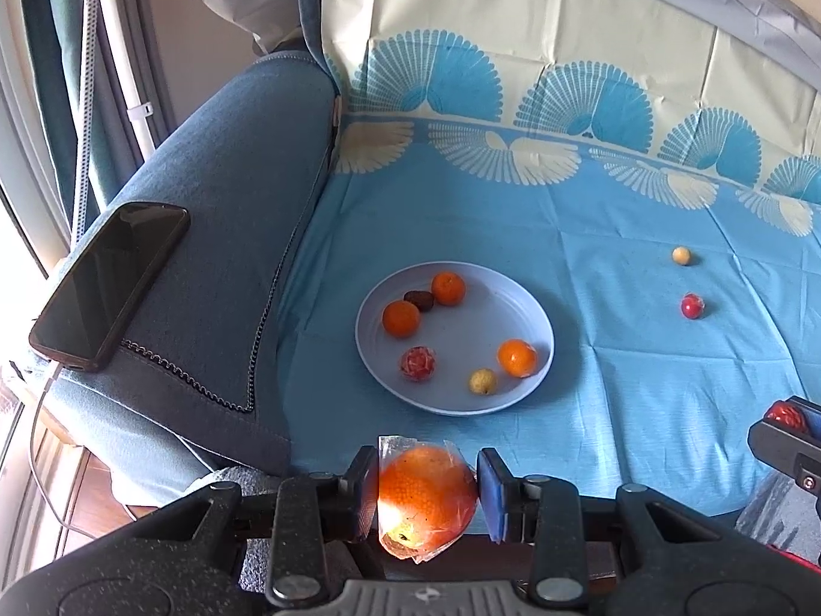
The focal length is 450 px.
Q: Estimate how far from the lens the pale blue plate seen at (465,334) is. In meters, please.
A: approx. 0.467 m
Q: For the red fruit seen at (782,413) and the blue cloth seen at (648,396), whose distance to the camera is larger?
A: the blue cloth
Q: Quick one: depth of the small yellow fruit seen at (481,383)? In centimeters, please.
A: approx. 40.9 cm
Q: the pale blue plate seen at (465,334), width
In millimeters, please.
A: approx. 198 mm
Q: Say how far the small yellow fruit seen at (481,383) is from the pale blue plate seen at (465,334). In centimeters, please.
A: approx. 7.5 cm
